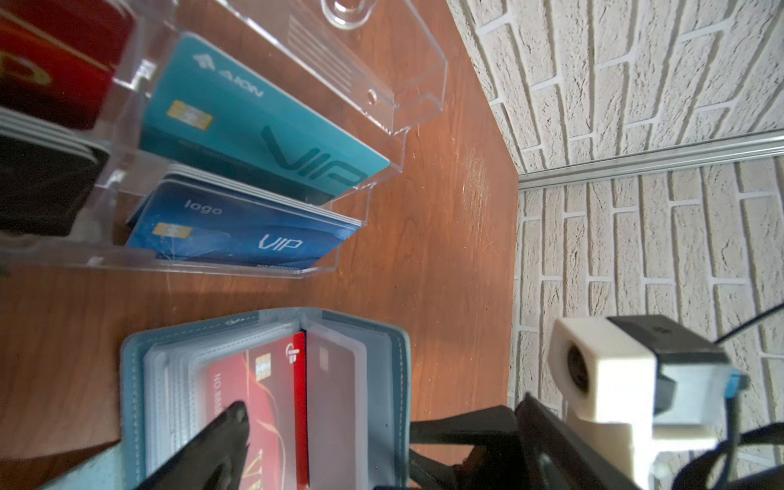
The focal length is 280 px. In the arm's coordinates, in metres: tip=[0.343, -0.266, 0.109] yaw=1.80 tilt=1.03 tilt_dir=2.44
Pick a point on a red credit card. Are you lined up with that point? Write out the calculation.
Red credit card: pixel (259, 376)
Spot straight below the gripper: (260, 370)
Offset right in the picture ≈ 0.000 m
Offset up in the picture ≈ -0.002 m
Picture right, in the arm's axes = (cos(yaw), sin(yaw)) = (cos(1.80), sin(1.80)) = (-0.227, 0.974)
Picture up, in the arm's axes = (-sin(yaw), cos(yaw)) = (-0.974, -0.227)
Move = offset right × picture right + offset up × picture up = 0.000 × (-0.227, 0.974) + (-0.002) × (-0.974, -0.227) = (0.002, 0.000) m
New position = tip + move = (0.343, -0.266) + (0.002, 0.000) = (0.345, -0.266) m
Length of the move = √(0.002² + 0.000²) = 0.002 m
Lined up (within 0.02 m)? 0.002 < 0.02, so yes
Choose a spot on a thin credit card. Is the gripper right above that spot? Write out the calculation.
Thin credit card: pixel (224, 123)
Spot straight below the gripper: (260, 370)
Offset right in the picture ≈ -0.038 m
Offset up in the picture ≈ 0.093 m
Picture right, in the arm's axes = (cos(yaw), sin(yaw)) = (cos(1.80), sin(1.80)) = (-0.227, 0.974)
Picture up, in the arm's axes = (-sin(yaw), cos(yaw)) = (-0.974, -0.227)
Move = offset right × picture right + offset up × picture up = -0.038 × (-0.227, 0.974) + 0.093 × (-0.974, -0.227) = (-0.082, -0.058) m
New position = tip + move = (0.343, -0.266) + (-0.082, -0.058) = (0.261, -0.324) m
Length of the move = √((-0.082)² + (-0.058)²) = 0.100 m
Lined up (within 0.02 m)? 0.100 ≥ 0.02, so no
